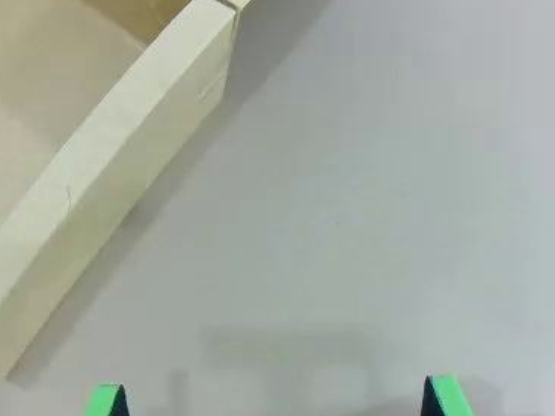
The distance from the camera to the point at (183,250) is 10.3 inches.
A straight line from the point at (183,250) to the point at (148,162) would be 2.1 inches long.
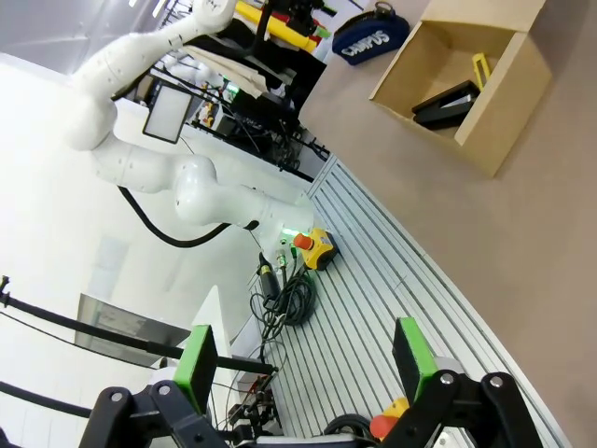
The distance from the camera to the box located at (503,104) is 13.1 inches.
A straight line from the box located at (503,104) to the point at (312,278) would be 26.3 inches long.
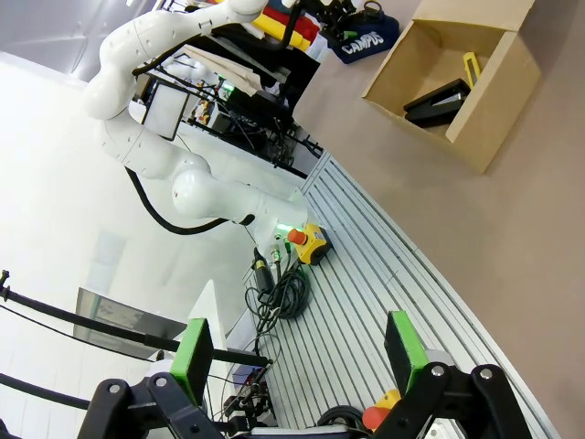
The distance from the camera to the box located at (483,101) is 13.0 inches.
A straight line from the box located at (483,101) to the pouch located at (366,42) would be 18.0 inches long.
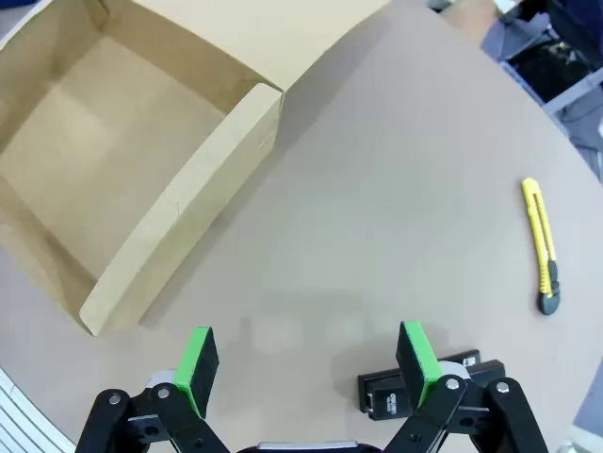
The distance from the camera to the point at (381,233) is 11.1 inches.
A straight line from the stapler located at (377,395) to the point at (381,233) would be 5.1 inches long.
